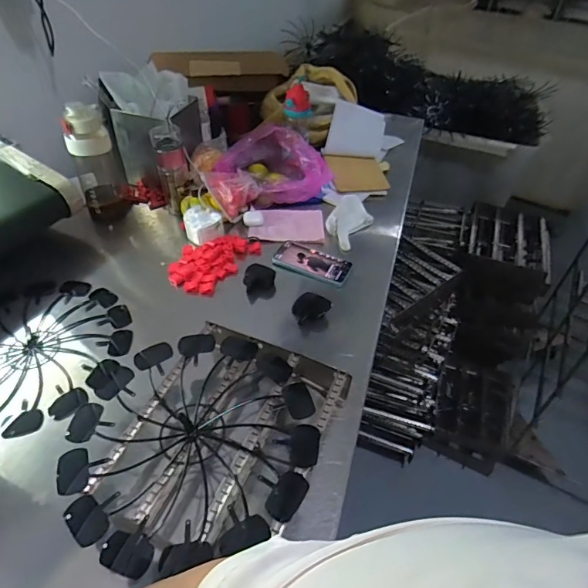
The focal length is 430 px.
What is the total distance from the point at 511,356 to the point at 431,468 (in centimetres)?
53.3

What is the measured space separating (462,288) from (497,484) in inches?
25.73

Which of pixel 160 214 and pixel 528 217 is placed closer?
pixel 160 214

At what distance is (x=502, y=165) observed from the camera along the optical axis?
1519 millimetres

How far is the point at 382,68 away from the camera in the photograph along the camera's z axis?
5.398 ft

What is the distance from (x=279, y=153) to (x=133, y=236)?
43.8cm

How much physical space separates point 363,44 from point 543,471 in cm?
163.5

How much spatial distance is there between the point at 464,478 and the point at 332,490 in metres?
0.98

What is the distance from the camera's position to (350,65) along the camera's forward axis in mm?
1682

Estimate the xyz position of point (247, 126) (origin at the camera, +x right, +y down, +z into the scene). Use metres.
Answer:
(-0.148, -0.531, 1.363)

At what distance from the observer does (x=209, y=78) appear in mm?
1203

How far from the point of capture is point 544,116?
1.60 metres

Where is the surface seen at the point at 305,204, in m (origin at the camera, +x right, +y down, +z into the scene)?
(0.028, -0.226, 1.082)

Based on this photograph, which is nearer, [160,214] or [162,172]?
[162,172]

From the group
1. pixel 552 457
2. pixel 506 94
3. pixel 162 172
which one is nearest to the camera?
pixel 162 172

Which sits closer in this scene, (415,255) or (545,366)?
(415,255)

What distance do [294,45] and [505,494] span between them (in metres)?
1.83

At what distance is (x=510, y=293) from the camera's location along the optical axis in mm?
1473

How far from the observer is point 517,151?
4.798 ft

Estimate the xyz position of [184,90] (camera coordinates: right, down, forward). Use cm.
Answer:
(-26.5, -49.4, 104.7)

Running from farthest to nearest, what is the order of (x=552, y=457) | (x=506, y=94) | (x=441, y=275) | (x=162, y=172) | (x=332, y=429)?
(x=506, y=94) > (x=552, y=457) > (x=441, y=275) > (x=162, y=172) > (x=332, y=429)

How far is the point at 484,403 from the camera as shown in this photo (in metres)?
1.50

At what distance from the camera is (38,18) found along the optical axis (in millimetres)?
984
